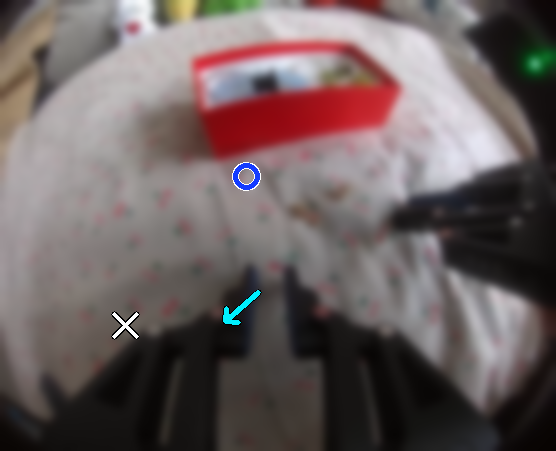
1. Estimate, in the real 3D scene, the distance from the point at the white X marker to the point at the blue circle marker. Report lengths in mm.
144
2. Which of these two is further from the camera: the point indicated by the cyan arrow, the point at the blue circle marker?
point at the blue circle marker
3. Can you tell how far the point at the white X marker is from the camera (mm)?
110
